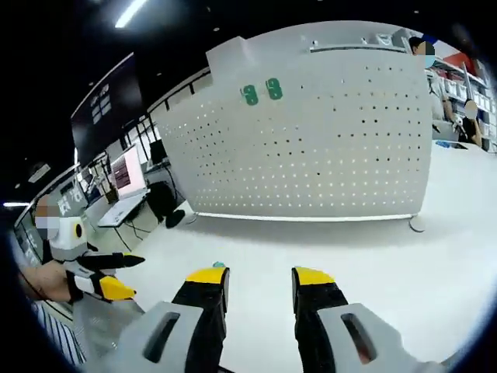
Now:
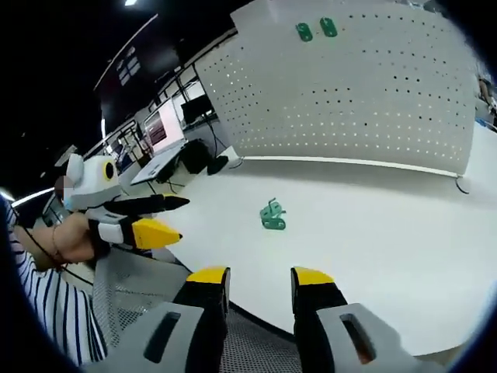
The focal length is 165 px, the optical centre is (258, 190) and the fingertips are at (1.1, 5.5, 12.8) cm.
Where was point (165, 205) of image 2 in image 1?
[125, 262]
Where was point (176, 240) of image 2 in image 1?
[132, 295]
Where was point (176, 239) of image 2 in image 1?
[132, 295]
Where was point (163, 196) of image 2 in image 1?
[122, 255]
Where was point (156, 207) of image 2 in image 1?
[118, 263]
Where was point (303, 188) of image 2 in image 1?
[251, 248]
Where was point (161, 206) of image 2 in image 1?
[122, 263]
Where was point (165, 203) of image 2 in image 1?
[124, 261]
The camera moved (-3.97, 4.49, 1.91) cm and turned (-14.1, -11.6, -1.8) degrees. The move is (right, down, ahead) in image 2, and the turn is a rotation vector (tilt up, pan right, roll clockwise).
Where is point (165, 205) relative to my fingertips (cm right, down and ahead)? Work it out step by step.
Same point in image 1: (125, 262)
Lens distortion: too large to triangulate
Depth by eye: about 24.5 cm
Right of the camera: about -15.6 cm
Down from the camera: about 2.5 cm
From the fingertips = (right, down, depth) - fingertips = (-15.6, 2.5, 24.5) - (1.1, 5.5, 12.8) = (-16.7, -3.0, 11.7) cm
Is that point where the fingertips would close? no
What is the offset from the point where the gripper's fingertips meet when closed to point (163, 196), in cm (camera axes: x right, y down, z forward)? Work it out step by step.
Same point in image 1: (122, 255)
Lens distortion: too large to triangulate
Depth by eye: about 24.2 cm
Right of the camera: about -15.9 cm
Down from the camera: about 1.0 cm
From the fingertips = (right, down, depth) - fingertips = (-15.9, 1.0, 24.2) - (1.1, 5.5, 12.8) = (-17.0, -4.5, 11.4) cm
Is that point where the fingertips would close? no
